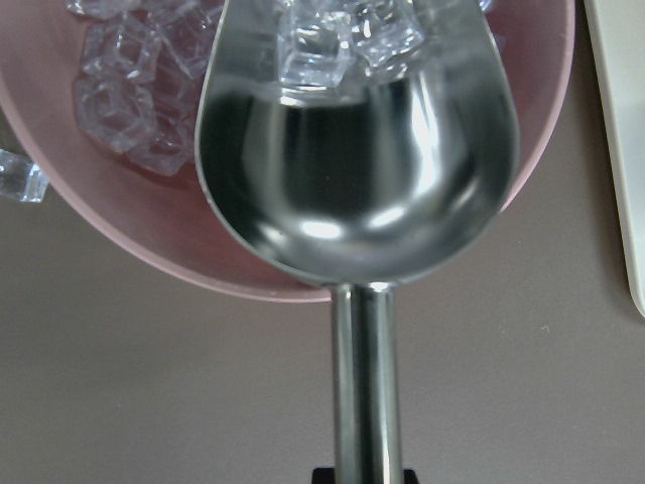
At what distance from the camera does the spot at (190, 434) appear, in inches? 9.7in
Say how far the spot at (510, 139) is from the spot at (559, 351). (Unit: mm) 170mm
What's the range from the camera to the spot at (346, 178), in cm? 16.7cm
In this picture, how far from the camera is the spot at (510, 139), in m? 0.169m
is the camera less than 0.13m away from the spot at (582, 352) no
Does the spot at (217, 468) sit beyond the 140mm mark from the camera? yes
